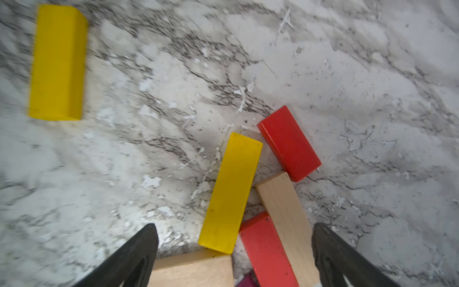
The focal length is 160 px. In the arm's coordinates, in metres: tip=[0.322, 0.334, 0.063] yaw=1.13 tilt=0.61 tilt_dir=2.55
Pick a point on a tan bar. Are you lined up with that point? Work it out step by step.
Tan bar: at (285, 218)
Where the gripper would land if lowered straight down: (226, 214)
Gap right in the image ≈ 0.050 m
Gap up in the image ≈ -0.004 m
Image right, in the arm's axes = (cos(yaw), sin(yaw)) = (cos(1.13), sin(1.13)) = (0.427, 0.904)
Image up, in the arm's axes = (-sin(yaw), cos(yaw)) = (-0.904, 0.427)
Move = gap right × image right + gap up × image up = 0.050 × (0.427, 0.904) + (-0.004) × (-0.904, 0.427) = (0.025, 0.043) m
New position = tip + move = (0.322, 0.334) + (0.025, 0.043) = (0.347, 0.377) m
Length of the move = √(0.025² + 0.043²) = 0.050 m
Lined up (within 0.02 m)? 0.050 ≥ 0.02, so no
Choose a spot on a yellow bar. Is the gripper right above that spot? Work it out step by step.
Yellow bar: at (230, 192)
Where the gripper would land if lowered straight down: (226, 214)
Gap right in the image ≈ 0.003 m
Gap up in the image ≈ 0.017 m
Image right, in the arm's axes = (cos(yaw), sin(yaw)) = (cos(1.13), sin(1.13)) = (0.427, 0.904)
Image up, in the arm's axes = (-sin(yaw), cos(yaw)) = (-0.904, 0.427)
Move = gap right × image right + gap up × image up = 0.003 × (0.427, 0.904) + 0.017 × (-0.904, 0.427) = (-0.014, 0.010) m
New position = tip + move = (0.322, 0.334) + (-0.014, 0.010) = (0.308, 0.344) m
Length of the move = √((-0.014)² + 0.010²) = 0.017 m
Lined up (within 0.02 m)? 0.017 < 0.02, so yes
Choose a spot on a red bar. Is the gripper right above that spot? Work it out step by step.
Red bar: at (266, 251)
Where the gripper would land if lowered straight down: (226, 214)
Gap right in the image ≈ 0.034 m
Gap up in the image ≈ -0.028 m
Image right, in the arm's axes = (cos(yaw), sin(yaw)) = (cos(1.13), sin(1.13)) = (0.427, 0.904)
Image up, in the arm's axes = (-sin(yaw), cos(yaw)) = (-0.904, 0.427)
Move = gap right × image right + gap up × image up = 0.034 × (0.427, 0.904) + (-0.028) × (-0.904, 0.427) = (0.040, 0.019) m
New position = tip + move = (0.322, 0.334) + (0.040, 0.019) = (0.362, 0.353) m
Length of the move = √(0.040² + 0.019²) = 0.044 m
Lined up (within 0.02 m)? 0.044 ≥ 0.02, so no
